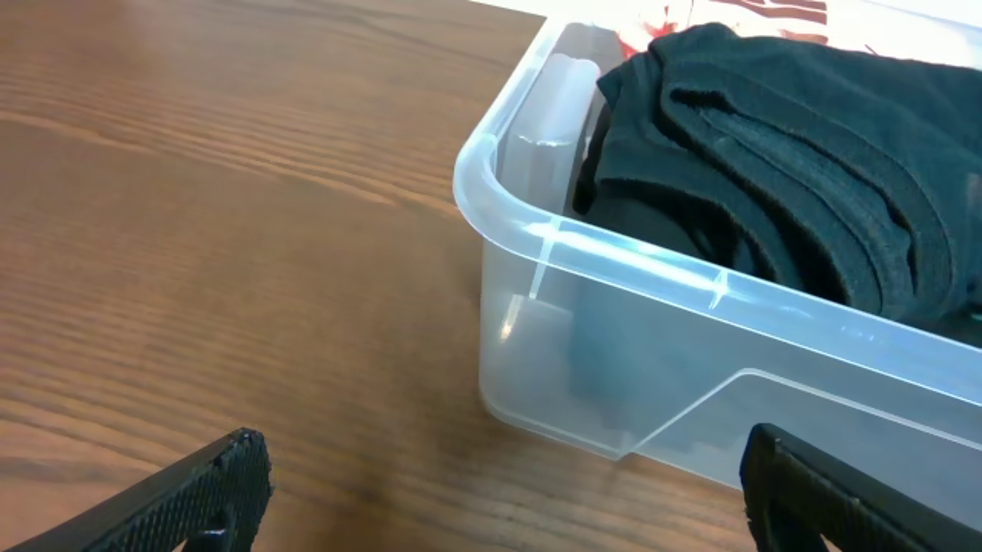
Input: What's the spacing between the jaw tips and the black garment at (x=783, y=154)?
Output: Approx. 140 millimeters
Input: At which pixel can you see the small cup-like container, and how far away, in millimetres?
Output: I can't find the small cup-like container in this picture.
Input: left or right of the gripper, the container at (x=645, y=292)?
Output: Right
